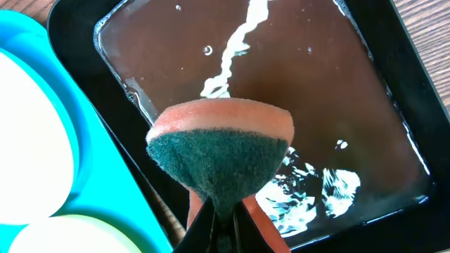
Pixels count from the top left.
Planning a pinch grasp on the sponge: how wide is it? Tell me briefly. About 4.4 centimeters across.
the depth at the sponge? Answer in a sentence. That's 8.0 centimeters.
